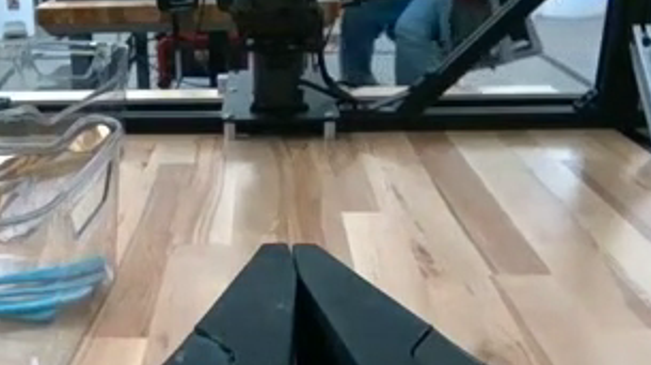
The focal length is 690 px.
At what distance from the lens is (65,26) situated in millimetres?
1692

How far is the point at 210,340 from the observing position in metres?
0.07

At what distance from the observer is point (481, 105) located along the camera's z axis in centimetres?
80.9

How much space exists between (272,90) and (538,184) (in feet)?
0.94

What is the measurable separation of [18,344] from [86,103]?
44.3cm

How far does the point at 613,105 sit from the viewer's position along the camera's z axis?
79.2 cm

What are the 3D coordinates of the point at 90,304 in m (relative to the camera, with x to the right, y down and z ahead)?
(-0.155, 0.080, 0.441)

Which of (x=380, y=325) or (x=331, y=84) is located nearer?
(x=380, y=325)

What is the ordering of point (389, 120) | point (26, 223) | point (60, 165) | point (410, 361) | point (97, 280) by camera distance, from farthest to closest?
point (389, 120), point (60, 165), point (26, 223), point (97, 280), point (410, 361)

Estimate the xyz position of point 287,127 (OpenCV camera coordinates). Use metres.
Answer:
(-0.044, -0.061, 0.755)

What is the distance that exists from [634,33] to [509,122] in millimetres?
153

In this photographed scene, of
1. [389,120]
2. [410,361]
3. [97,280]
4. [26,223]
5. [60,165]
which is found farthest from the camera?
[389,120]

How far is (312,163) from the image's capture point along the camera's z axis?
0.69 m

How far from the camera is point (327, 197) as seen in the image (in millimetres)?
611

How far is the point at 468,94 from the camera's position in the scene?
2.732ft

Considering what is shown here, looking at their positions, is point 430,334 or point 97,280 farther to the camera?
point 97,280

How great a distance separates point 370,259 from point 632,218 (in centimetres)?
22.9

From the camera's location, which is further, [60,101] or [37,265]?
[60,101]

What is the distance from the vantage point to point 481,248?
1.755 feet

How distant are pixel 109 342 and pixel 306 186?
0.27m

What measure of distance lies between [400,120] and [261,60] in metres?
0.17

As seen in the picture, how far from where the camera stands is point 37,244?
0.50 m

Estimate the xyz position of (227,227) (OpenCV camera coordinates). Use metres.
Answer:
(-0.080, 0.036, 0.551)
